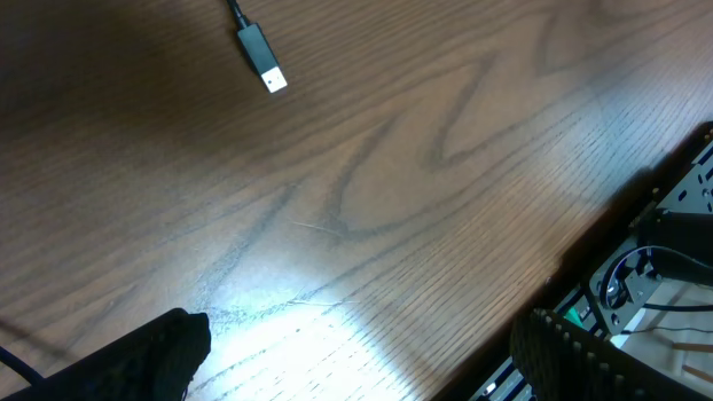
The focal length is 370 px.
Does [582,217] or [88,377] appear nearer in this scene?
[88,377]

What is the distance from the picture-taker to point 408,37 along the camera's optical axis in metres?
0.275

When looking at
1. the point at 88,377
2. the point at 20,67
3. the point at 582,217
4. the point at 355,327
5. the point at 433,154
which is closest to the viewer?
the point at 88,377

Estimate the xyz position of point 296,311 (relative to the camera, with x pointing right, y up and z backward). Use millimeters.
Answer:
(-40, -73, -246)

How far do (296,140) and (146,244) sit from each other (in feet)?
0.353

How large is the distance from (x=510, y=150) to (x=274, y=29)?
0.211 m

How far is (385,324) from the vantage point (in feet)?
0.895

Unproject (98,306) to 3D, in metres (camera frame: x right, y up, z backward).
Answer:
(-0.141, -0.058, -0.203)

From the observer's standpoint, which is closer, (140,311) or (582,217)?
(140,311)

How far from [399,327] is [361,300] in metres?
0.039

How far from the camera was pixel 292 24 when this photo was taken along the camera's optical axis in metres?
0.242

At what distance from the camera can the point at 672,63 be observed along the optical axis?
40.7 cm

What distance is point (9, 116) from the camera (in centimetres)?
18.7

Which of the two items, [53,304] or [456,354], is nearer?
[53,304]

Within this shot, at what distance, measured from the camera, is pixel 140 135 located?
0.687 feet

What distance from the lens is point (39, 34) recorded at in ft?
0.627

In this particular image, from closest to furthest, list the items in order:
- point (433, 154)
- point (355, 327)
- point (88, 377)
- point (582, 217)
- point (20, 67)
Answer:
1. point (88, 377)
2. point (20, 67)
3. point (355, 327)
4. point (433, 154)
5. point (582, 217)

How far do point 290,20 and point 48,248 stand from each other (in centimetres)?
19.0

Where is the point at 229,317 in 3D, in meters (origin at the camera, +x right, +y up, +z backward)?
(-0.078, -0.072, -0.230)

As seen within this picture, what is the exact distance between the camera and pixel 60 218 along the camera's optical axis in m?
0.196

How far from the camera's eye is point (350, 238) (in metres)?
0.260

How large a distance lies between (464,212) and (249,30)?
7.97 inches

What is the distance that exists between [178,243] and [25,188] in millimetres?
77
